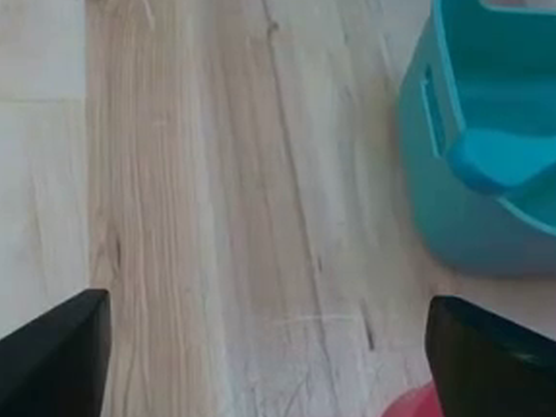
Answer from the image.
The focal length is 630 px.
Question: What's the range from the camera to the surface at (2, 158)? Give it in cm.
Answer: Approx. 21.7 cm.

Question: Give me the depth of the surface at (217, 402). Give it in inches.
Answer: Approx. 7.8 in.

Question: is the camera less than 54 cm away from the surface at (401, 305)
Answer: Yep.

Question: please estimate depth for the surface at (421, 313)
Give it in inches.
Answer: Approx. 8.9 in.

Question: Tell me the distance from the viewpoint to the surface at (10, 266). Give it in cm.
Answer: Approx. 20.1 cm.

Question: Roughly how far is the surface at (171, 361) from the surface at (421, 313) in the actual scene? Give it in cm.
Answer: Approx. 8.9 cm.

